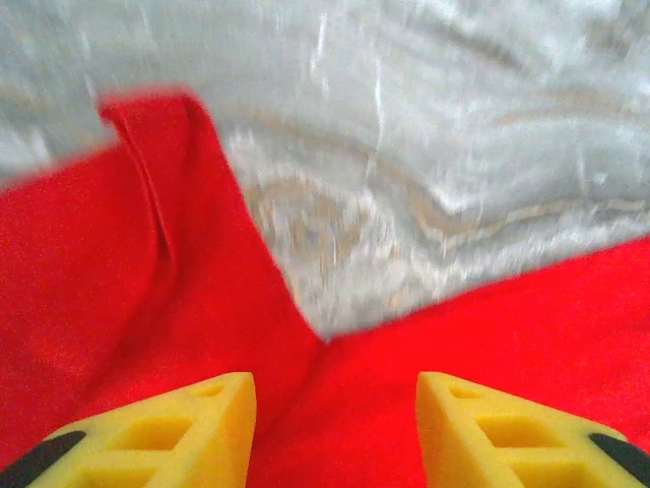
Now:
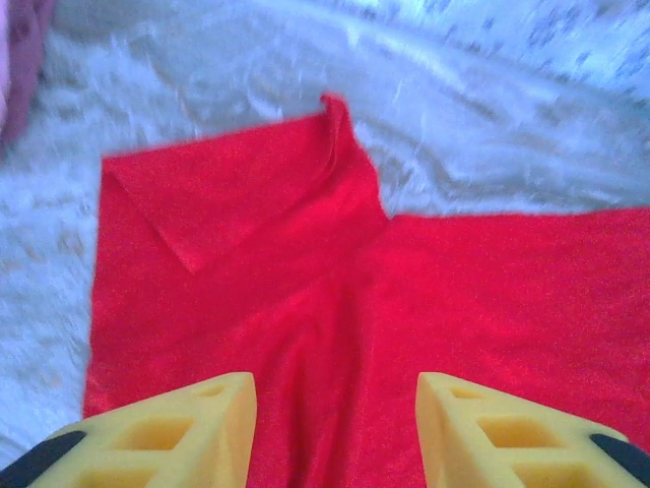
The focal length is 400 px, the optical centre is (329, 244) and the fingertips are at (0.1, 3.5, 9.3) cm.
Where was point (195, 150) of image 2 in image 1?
out of view
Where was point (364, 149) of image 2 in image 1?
[248, 192]
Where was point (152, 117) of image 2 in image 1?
out of view
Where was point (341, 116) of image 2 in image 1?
[182, 129]
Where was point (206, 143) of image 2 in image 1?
out of view
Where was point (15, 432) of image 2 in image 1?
out of view
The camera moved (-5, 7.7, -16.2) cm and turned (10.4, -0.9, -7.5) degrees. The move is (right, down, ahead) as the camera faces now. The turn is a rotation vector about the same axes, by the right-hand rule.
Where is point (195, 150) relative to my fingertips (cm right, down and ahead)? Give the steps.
Same point in image 1: out of view, so can't triangulate
Depth: about 26.2 cm
Right of the camera = (x - centre x) * depth / focal length = (195 - 329) * 26.2 / 400 = -8.8 cm
Down from the camera = (y - centre y) * depth / focal length = (150 - 244) * 26.2 / 400 = -6.2 cm
Offset = (right, down, depth) - fingertips = (-8.8, -6.2, 26.2) - (0.1, 3.5, 9.3) = (-8.9, -9.7, 16.9) cm
Between the fingers? no
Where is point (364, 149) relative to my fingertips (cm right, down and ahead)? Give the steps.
Same point in image 1: (248, 192)
Lens distortion: small
Without the rotation = (248, 192) rotated by (-10.4, 0.9, 7.5) degrees = (258, 255)
Shift in x = 258 - 364 = -106 px
Pixels from centre = 258 - 329 = -71 px
Depth = (focal length * move right - pixels from centre * move ahead) / shift = (400 * (-5) - (-71) * (-16.2)) / (-106) = (-2000 - 1150.2) / (-106) = -3150.2 / (-106) = 29.7 cm
Right of the camera = (x - centre x) * depth / focal length = (364 - 329) * 29.7 / 400 = 2.6 cm
Down from the camera = (y - centre y) * depth / focal length = (149 - 244) * 29.7 / 400 = -7.1 cm
Offset = (right, down, depth) - fingertips = (2.6, -7.1, 29.7) - (0.1, 3.5, 9.3) = (2.5, -10.6, 20.4) cm
Between the fingers? no
